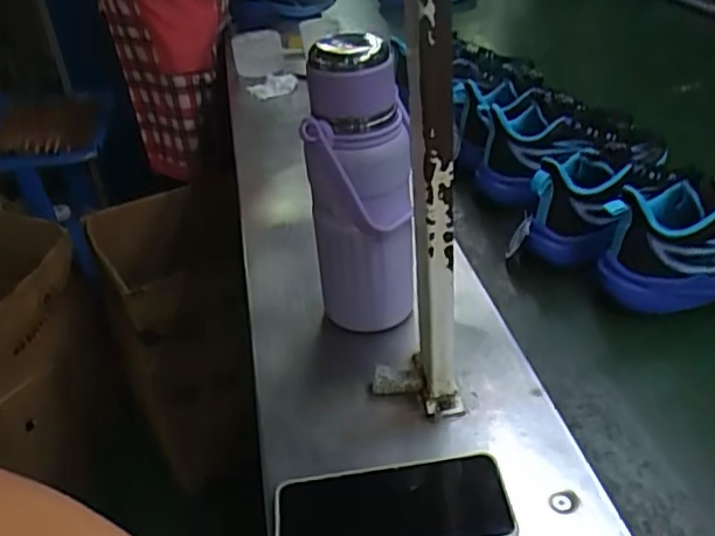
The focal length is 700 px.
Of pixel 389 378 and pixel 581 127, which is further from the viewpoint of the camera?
pixel 581 127

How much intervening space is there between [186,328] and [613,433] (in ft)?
2.481

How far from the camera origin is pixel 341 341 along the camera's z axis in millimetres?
666

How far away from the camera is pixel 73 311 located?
1.226m

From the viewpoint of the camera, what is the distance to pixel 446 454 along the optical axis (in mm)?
521

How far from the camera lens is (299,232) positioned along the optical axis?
0.772 meters

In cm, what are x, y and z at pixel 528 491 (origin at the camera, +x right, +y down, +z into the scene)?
(12.3, 16.0, 49.6)

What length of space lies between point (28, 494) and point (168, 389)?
3.194 ft

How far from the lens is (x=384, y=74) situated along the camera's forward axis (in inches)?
21.71

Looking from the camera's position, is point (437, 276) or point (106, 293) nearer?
point (437, 276)

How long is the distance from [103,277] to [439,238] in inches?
36.52

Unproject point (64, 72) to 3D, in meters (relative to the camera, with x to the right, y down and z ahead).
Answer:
(-0.822, -0.548, 1.978)

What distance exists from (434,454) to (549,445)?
3.49 inches

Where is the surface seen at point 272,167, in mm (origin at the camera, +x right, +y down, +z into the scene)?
(-115, -136, 949)

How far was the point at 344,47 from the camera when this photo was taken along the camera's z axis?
0.562m

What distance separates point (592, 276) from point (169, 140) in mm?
982

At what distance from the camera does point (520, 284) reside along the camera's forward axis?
750 mm

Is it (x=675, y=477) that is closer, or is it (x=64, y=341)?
(x=675, y=477)

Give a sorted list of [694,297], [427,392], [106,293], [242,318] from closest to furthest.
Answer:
[427,392]
[694,297]
[242,318]
[106,293]

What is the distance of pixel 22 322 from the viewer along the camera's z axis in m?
1.190

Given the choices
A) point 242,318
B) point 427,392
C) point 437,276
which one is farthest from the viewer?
point 242,318

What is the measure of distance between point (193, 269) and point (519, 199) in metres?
0.527

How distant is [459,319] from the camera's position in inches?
26.50
